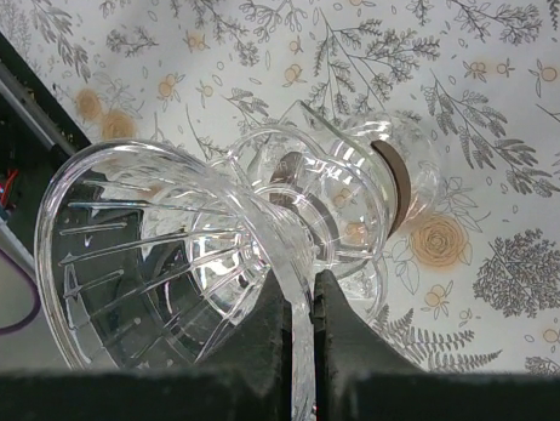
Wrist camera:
What depth does the camera see the point at (481,363) at, in m? Digits only. 0.328
For my depth test, please say which of the point at (247,84) and the point at (542,324) is the farther object. point at (247,84)
Would you say the point at (119,272) sits under 0.086 m away from the camera? no
In this image, which is closer: the point at (3,221) or the point at (92,245)? point at (92,245)
How far into the scene is the point at (241,83), counting from the camera, in m? Digits only. 0.372
How far is the point at (119,272) located from the point at (542,324), in m? Digits only. 0.271
